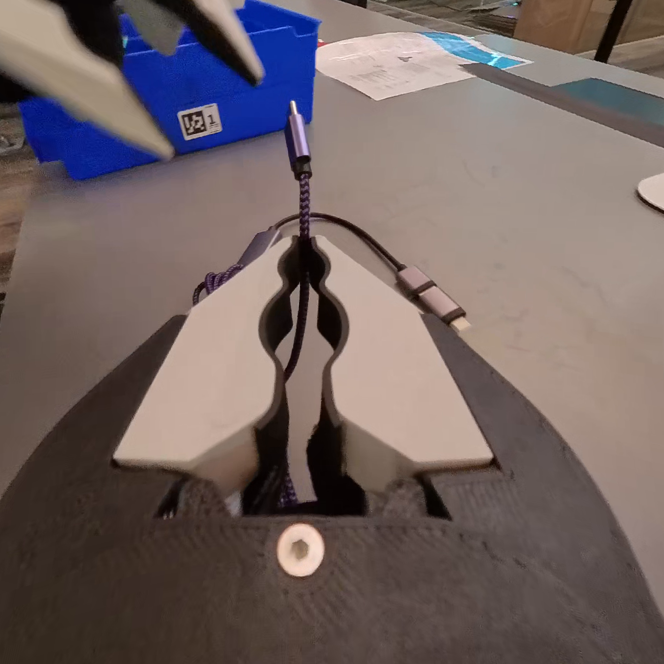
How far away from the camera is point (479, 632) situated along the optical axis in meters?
0.05

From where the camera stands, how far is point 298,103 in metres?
0.41

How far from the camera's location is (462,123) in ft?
1.40

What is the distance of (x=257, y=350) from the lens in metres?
0.08

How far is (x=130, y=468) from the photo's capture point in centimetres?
6.4

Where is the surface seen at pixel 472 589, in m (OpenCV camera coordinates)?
(0.016, 0.029, 0.052)

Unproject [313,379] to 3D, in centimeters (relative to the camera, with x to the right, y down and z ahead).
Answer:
(-1.2, 2.3, 21.8)

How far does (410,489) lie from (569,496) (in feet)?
0.08

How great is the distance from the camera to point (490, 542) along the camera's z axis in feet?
0.18

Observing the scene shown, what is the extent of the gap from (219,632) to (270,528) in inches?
0.45

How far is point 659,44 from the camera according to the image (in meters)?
2.77

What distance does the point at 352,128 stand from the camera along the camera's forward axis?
0.42 meters

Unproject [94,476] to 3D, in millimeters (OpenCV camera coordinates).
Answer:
(-37, 22, 62)

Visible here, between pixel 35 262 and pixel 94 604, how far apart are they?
1.044ft

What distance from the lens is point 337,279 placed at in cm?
10.7
